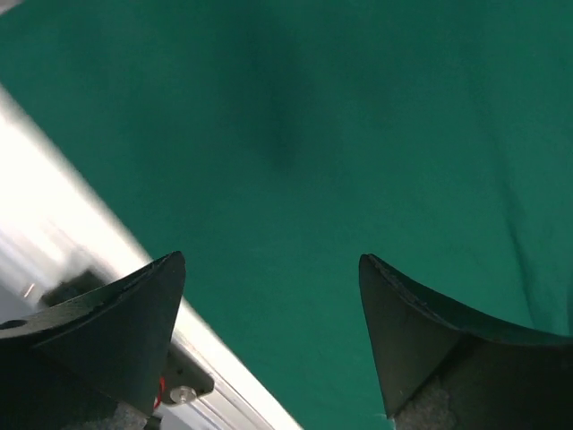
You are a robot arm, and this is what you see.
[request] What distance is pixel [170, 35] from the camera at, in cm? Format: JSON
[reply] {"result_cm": 21.8}
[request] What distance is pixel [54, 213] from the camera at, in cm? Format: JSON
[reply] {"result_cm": 28.1}
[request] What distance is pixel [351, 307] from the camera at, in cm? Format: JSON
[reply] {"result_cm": 34.8}
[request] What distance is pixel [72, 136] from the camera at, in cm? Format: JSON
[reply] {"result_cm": 24.9}
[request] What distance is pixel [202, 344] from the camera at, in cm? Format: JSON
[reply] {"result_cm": 36.9}
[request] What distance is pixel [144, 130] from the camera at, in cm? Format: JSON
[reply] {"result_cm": 24.8}
